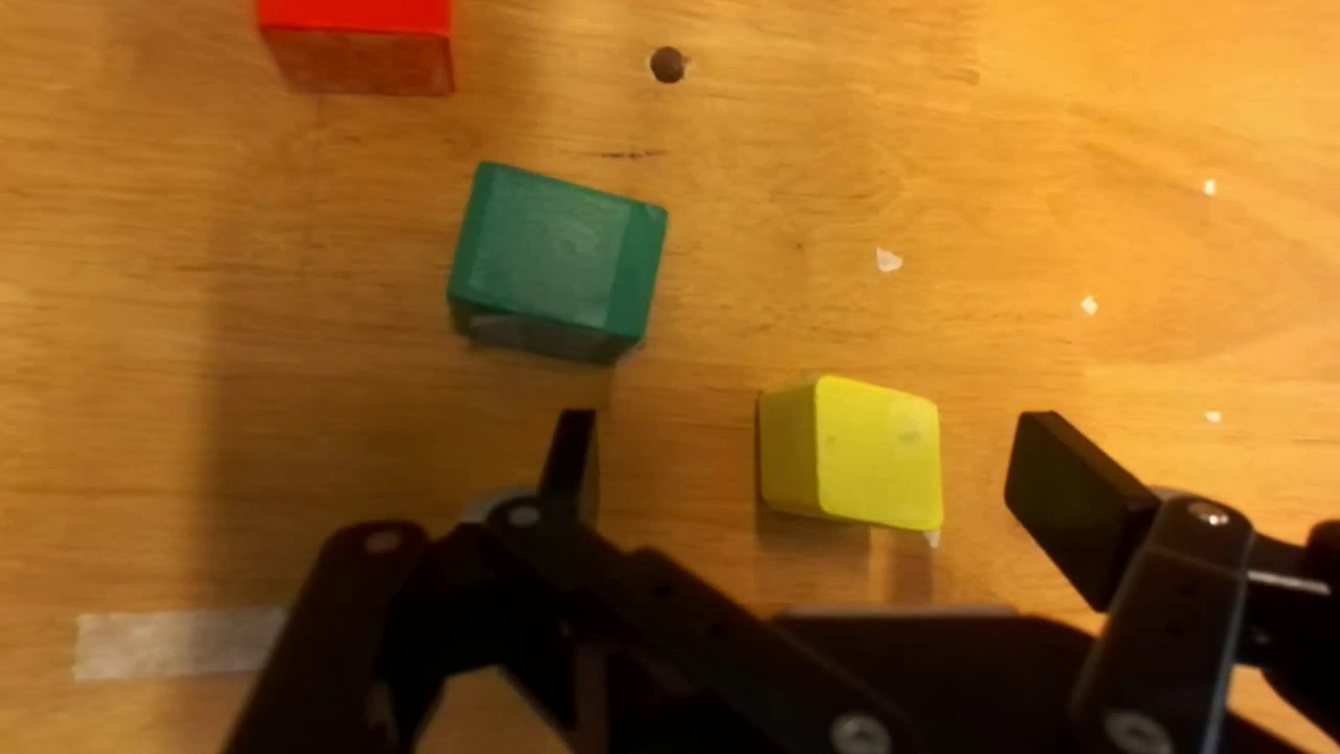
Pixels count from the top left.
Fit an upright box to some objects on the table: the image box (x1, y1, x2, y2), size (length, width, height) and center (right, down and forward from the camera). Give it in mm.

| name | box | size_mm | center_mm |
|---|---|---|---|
| green block | [447, 162, 668, 363] | [37, 30, 41] | [-25, -20, 165] |
| yellow block | [759, 376, 943, 531] | [34, 29, 33] | [40, 18, 180] |

